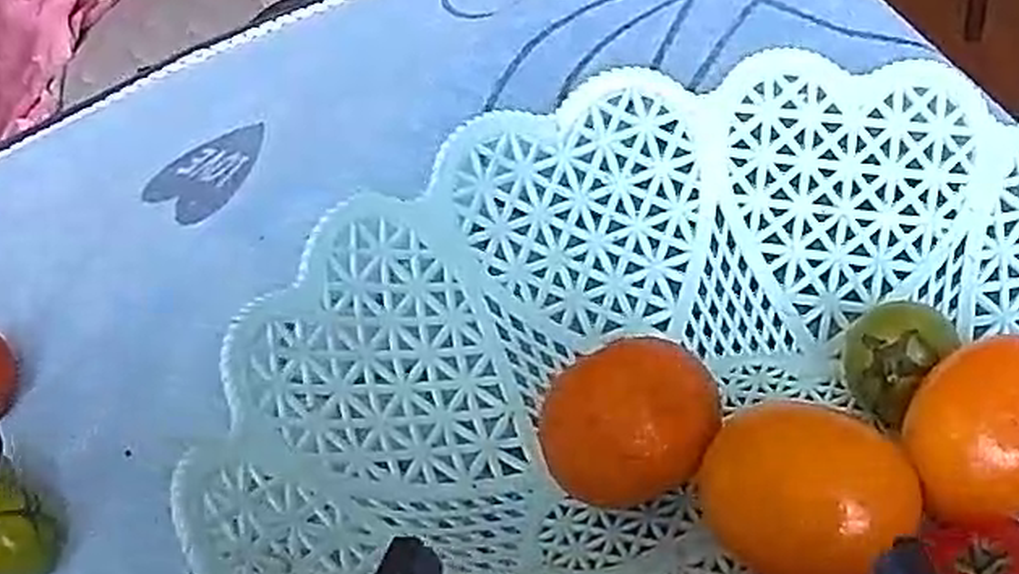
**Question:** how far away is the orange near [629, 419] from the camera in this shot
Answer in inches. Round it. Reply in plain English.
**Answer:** The orange near [629, 419] is at a depth of 8 inches.

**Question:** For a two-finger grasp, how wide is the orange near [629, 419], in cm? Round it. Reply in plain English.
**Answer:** The true width of the orange near [629, 419] is 4 centimetres.

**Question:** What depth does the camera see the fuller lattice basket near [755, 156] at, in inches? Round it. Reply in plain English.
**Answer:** In camera coordinates, the fuller lattice basket near [755, 156] has a depth of 10 inches.

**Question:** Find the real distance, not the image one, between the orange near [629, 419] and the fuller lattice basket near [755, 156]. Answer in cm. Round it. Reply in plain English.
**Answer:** Taking depth into account, the orange near [629, 419] and the fuller lattice basket near [755, 156] are 10 centimetres apart.

